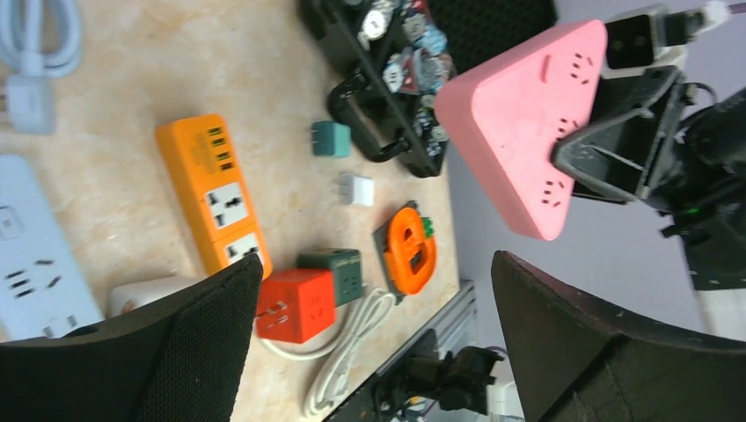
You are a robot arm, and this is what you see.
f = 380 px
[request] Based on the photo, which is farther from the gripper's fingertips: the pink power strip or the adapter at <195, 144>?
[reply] adapter
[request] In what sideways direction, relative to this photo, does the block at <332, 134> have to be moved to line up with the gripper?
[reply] right
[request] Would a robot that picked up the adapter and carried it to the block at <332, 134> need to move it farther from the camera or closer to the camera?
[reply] farther
